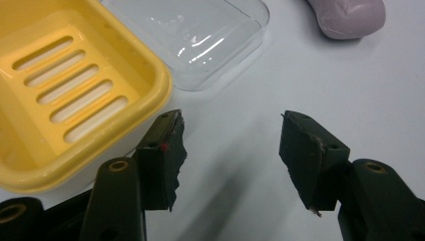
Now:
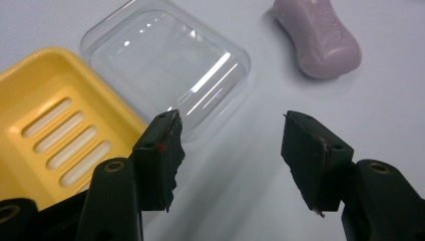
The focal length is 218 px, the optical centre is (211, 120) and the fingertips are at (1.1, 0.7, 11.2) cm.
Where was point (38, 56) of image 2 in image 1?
out of view
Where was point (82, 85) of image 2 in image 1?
[88, 25]
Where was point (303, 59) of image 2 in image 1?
[324, 16]
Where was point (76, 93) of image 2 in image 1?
[80, 34]
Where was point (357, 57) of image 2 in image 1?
[382, 15]
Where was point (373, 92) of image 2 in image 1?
[396, 58]
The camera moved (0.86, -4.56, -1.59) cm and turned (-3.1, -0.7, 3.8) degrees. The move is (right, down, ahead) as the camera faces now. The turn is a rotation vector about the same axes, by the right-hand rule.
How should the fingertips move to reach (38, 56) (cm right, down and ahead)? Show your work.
Same point in image 1: out of view, so can't triangulate
Depth ≈ 15.7 cm
Right of the camera = (x − centre x) × depth ÷ focal length = (38 − 211) × 15.7 ÷ 218 = -12.5 cm
Down from the camera = (y − centre y) × depth ÷ focal length = (56 − 120) × 15.7 ÷ 218 = -4.6 cm
Offset = (right, down, depth) − fingertips = (-12.5, -4.6, 15.7) − (1.1, 0.7, 11.2) = (-13.6, -5.3, 4.5) cm
Between the fingers? no
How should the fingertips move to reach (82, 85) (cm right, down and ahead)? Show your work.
Same point in image 1: (88, 25)
Lens distortion: small
Corrected for the turn = (88, 25) rotated by (3.1, 0.7, -3.8) degrees = (82, 20)
Disparity in y = 20 − 85 = -65 px
Pixels from centre = 20 − 120 = -100 px
Depth = (focal length × move down − pixels from centre × move ahead) ÷ disparity = (218 × (-4.56) − (-100) × (-1.59)) ÷ (-65) = (-994.08 − 159) ÷ (-65) = -1153.08 ÷ (-65) = 17.7 cm
Right of the camera = (x − centre x) × depth ÷ focal length = (82 − 211) × 17.7 ÷ 218 = -10.5 cm
Down from the camera = (y − centre y) × depth ÷ focal length = (85 − 120) × 17.7 ÷ 218 = -2.8 cm
Offset = (right, down, depth) − fingertips = (-10.5, -2.8, 17.7) − (1.1, 0.7, 11.2) = (-11.6, -3.5, 6.5) cm
Between the fingers? no
